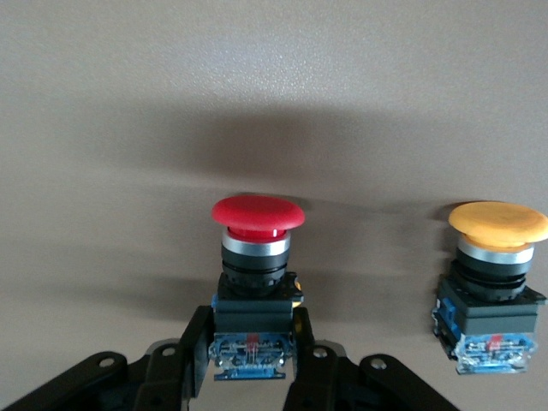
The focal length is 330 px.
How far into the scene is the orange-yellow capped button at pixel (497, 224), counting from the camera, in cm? About 14 cm
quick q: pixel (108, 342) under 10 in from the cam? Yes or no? Yes
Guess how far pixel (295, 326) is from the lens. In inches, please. About 5 in
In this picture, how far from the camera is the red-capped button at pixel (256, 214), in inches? About 5 in
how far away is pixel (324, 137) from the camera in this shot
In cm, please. About 16 cm
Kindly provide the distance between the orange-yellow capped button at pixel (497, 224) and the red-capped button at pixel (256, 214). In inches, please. About 4 in
